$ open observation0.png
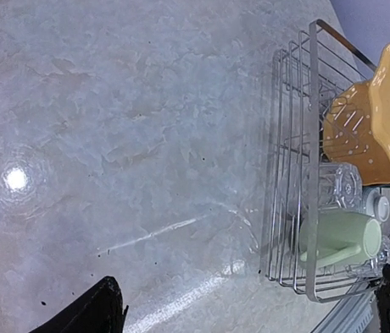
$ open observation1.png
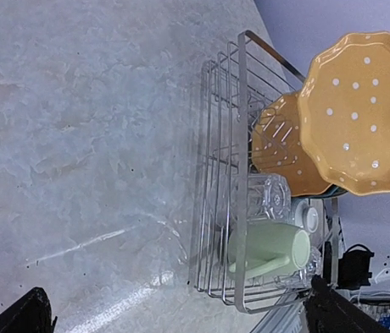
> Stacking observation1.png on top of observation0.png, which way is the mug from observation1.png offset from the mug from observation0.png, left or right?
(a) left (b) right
(a) left
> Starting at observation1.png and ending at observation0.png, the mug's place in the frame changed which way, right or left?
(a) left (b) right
(b) right
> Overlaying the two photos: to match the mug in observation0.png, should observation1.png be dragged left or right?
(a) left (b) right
(b) right
